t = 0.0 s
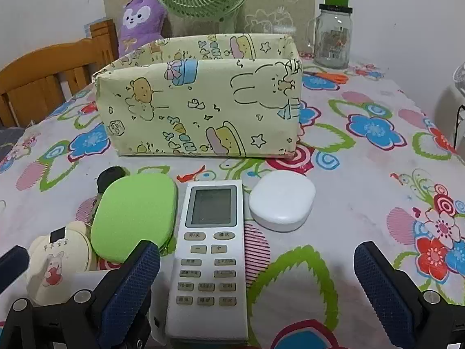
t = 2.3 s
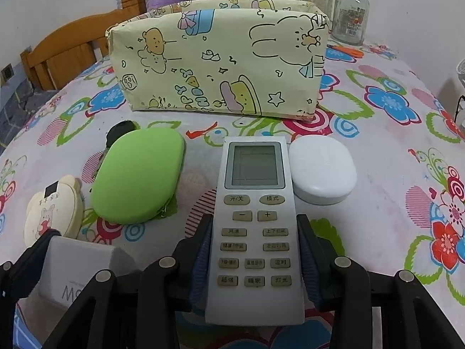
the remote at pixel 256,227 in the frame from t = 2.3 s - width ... 0.043 meters
